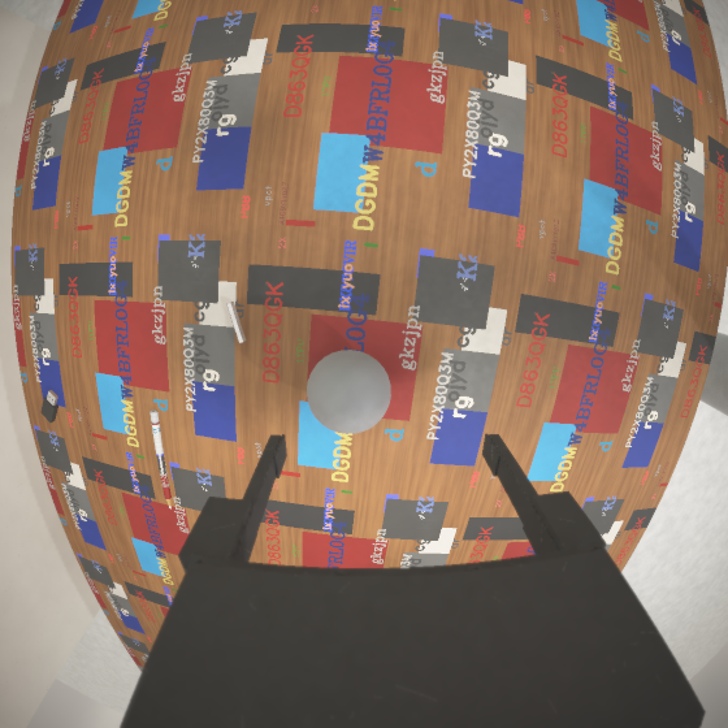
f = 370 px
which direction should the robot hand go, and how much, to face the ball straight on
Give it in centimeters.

left: 1.9, then up: 0.6

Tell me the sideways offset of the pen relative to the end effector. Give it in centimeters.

left: 19.5

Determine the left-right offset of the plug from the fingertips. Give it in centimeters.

left: 33.5

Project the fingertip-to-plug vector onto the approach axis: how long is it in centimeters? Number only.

11.0

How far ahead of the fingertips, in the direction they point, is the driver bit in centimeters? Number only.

10.7

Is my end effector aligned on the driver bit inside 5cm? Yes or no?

No

